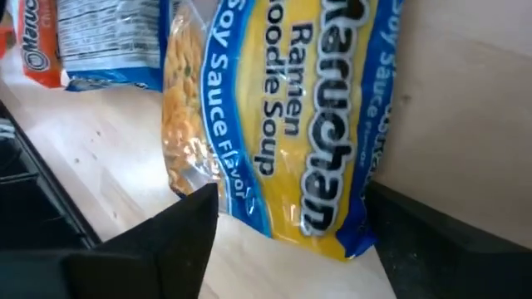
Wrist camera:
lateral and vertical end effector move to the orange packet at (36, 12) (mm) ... 163 left and 79 up
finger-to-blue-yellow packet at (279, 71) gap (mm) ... 49
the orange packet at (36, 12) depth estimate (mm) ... 177
